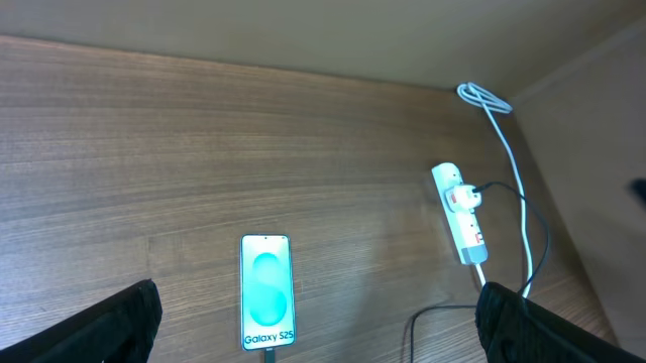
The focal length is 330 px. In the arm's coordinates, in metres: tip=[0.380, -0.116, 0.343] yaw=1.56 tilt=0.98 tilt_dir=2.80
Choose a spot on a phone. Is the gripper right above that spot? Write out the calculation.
Phone: pixel (267, 321)
Where the gripper would land: (191, 326)
Error right in the image: about 0.091 m
Error up in the image: about 0.008 m
Image right, in the arm's axes = (cos(yaw), sin(yaw)) = (cos(1.56), sin(1.56)) = (0.011, 1.000)
Image up, in the arm's axes = (-sin(yaw), cos(yaw)) = (-1.000, 0.011)
Move = error right * image right + error up * image up = 0.091 * (0.011, 1.000) + 0.008 * (-1.000, 0.011) = (-0.007, 0.091) m
Goal = tip + move = (0.380, -0.116) + (-0.007, 0.091) = (0.373, -0.025) m
Length of the move = sqrt((-0.007)^2 + 0.091^2) = 0.091 m
Lined up (within 0.02 m)? 0.091 >= 0.02, so no
